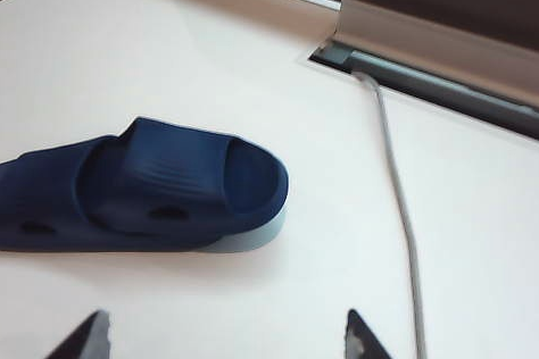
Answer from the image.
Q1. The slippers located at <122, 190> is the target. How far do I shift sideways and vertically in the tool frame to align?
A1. left 5.2 inches / down 8.0 inches

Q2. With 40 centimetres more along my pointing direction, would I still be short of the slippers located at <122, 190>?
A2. nope

